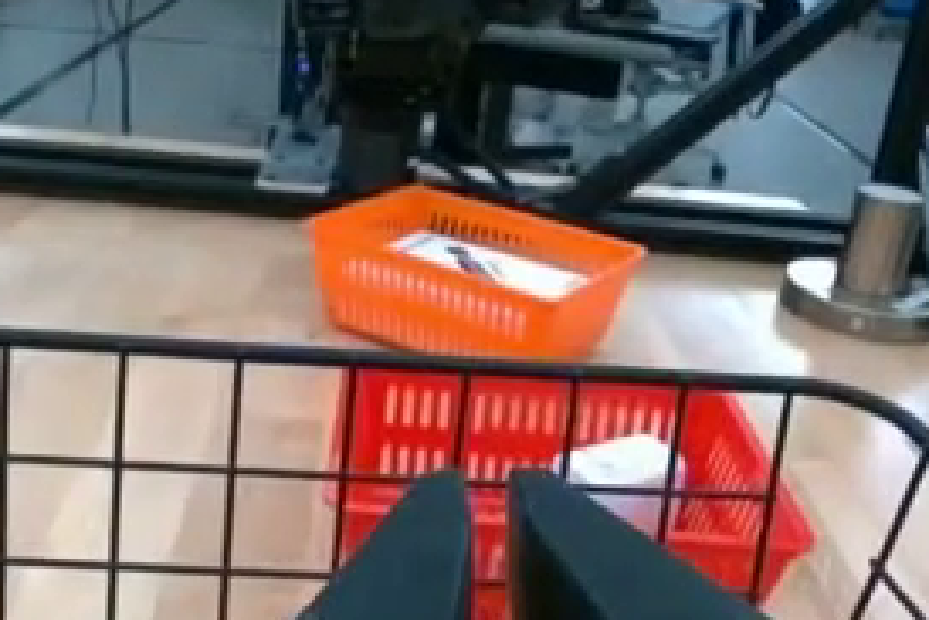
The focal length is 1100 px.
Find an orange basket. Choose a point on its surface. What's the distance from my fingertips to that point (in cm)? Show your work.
Where the fingertips would meet: at (480, 505), depth ≈ 11.0 cm
Orange basket: at (411, 303), depth ≈ 54.9 cm
Ahead = object depth - fingertip depth = 54.9 - 11.0 = 43.9 cm
Right of the fingertips ≈ 0.7 cm
Down from the fingertips ≈ -2.4 cm
Total distance = sqrt(ahead^2 + right^2 + down^2) = sqrt(43.9^2 + 0.7^2 + (-2.4)^2) = 44.0 cm
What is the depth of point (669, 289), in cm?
69.9
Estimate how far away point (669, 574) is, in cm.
7.9
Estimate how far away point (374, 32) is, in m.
0.569
